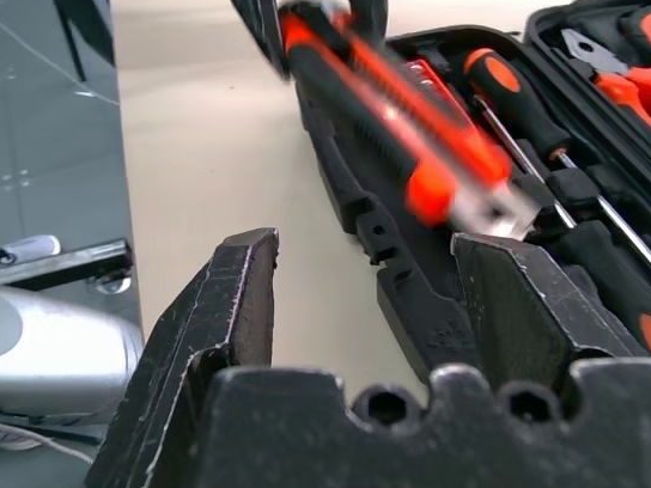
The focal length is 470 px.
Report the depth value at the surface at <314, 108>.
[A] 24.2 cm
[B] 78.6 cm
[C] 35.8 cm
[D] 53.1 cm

[A]

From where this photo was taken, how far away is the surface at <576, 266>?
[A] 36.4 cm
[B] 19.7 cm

[B]

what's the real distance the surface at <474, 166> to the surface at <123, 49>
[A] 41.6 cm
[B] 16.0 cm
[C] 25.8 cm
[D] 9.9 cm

[C]

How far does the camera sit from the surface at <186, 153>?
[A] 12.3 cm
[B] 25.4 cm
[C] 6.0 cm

[B]

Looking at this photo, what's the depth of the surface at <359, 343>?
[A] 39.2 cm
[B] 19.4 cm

[B]

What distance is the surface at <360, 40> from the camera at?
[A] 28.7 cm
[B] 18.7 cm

[B]

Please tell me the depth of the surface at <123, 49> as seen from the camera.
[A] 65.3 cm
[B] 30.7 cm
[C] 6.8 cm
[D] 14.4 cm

[B]

